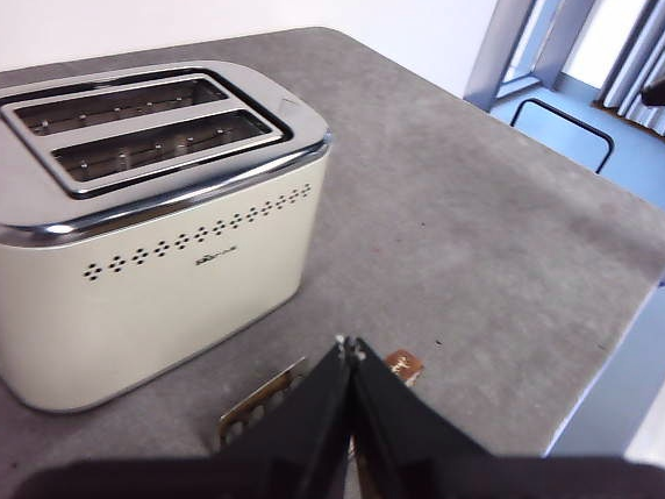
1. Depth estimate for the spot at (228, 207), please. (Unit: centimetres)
33.6 cm
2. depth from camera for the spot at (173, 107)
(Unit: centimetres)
42.0 cm
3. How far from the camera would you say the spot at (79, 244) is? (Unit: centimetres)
27.6 cm
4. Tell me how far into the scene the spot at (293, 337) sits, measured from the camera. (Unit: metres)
0.474 m
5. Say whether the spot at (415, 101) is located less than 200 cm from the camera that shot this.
Yes
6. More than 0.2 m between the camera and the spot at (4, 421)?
Yes
